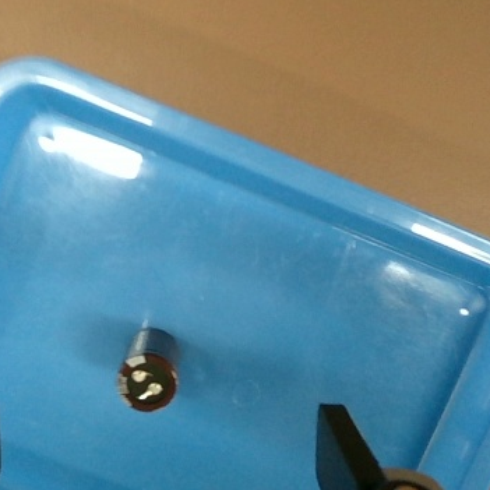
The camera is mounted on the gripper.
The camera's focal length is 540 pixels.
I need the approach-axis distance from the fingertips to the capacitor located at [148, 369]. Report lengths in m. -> About 0.098 metres
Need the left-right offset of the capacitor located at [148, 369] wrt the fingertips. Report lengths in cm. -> Left 1.1 centimetres
